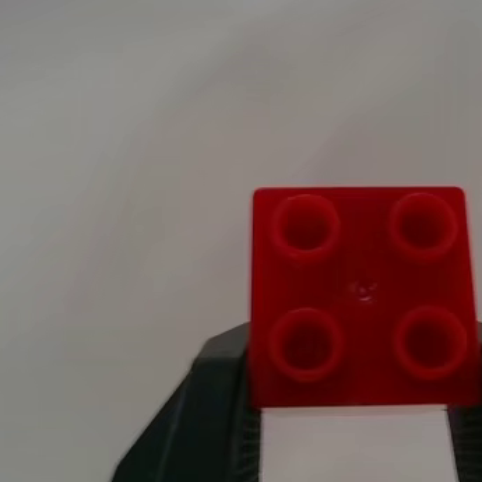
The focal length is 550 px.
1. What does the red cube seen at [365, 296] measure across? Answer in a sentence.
The width of the red cube seen at [365, 296] is 3.1 centimetres.
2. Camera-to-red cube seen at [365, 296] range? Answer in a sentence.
From the lens, the red cube seen at [365, 296] is about 7.7 centimetres away.
